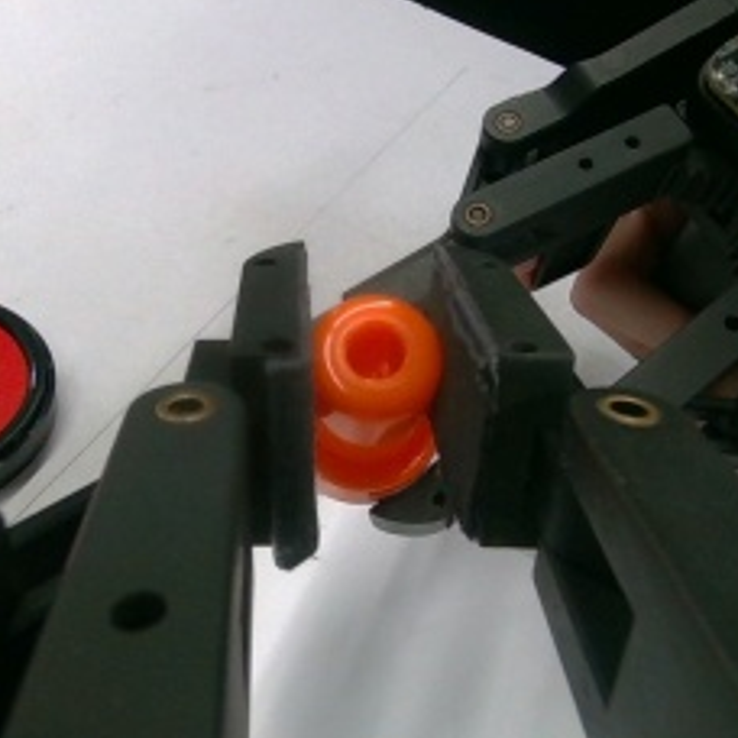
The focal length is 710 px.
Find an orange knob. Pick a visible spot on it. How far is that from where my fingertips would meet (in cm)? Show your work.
Where the fingertips would meet: at (351, 342), depth ≈ 10.8 cm
Orange knob: at (380, 360), depth ≈ 10.1 cm
Ahead = object depth - fingertip depth = 10.1 - 10.8 = -0.7 cm
Right of the fingertips ≈ 0.4 cm
Down from the fingertips ≈ 0.3 cm
Distance = √(ahead² + right² + down²) = √((-0.7)² + 0.4² + 0.3²) = 0.9 cm
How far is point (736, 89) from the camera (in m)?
0.128
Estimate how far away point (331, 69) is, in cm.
37.2
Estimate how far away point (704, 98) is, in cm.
13.2
